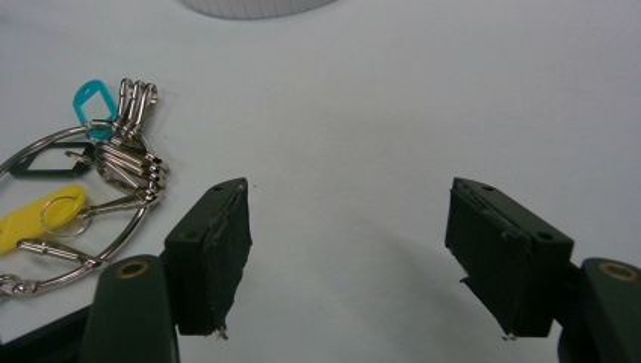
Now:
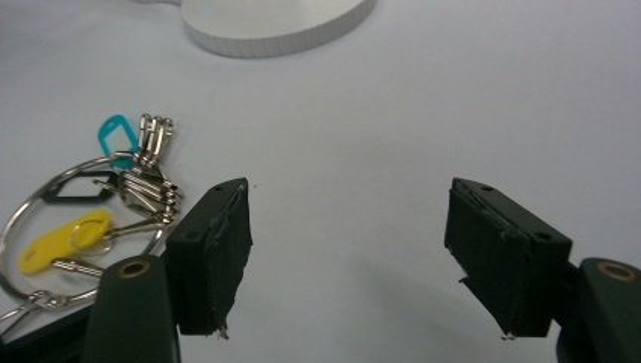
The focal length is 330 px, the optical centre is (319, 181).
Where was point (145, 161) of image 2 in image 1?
[125, 131]
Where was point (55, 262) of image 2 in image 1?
[22, 243]
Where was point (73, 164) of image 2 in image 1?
[44, 134]
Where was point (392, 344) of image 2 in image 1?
[401, 338]
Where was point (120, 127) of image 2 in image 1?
[97, 94]
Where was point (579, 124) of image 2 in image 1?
[609, 98]
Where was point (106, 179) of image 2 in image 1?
[82, 151]
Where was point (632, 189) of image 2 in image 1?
out of view
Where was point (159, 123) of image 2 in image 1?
[141, 89]
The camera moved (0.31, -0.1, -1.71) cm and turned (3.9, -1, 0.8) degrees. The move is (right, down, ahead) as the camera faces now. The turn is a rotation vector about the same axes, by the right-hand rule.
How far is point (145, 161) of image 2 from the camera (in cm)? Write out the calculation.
In image 1: (125, 131)
Lens distortion: small
Corrected for the turn = (125, 131) rotated by (-3.9, 1, -0.8) degrees = (134, 157)
Parallax in x = 134 - 145 = -11 px
Pixels from centre = 134 - 319 = -185 px
Depth = (focal length × move right - pixels from centre × move ahead) / parallax = (330 × 0.31 - (-185) × (-1.71)) / (-11) = (102.3 - 316.35) / (-11) = -214.05 / (-11) = 19.5 cm
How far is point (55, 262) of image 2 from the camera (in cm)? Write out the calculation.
In image 1: (22, 243)
Lens distortion: small
Corrected for the turn = (22, 243) rotated by (-3.9, 1, -0.8) degrees = (29, 270)
Parallax in x = 29 - 55 = -26 px
Pixels from centre = 29 - 319 = -290 px
Depth = (focal length × move right - pixels from centre × move ahead) / parallax = (330 × 0.31 - (-290) × (-1.71)) / (-26) = (102.3 - 495.9) / (-26) = -393.6 / (-26) = 15.1 cm
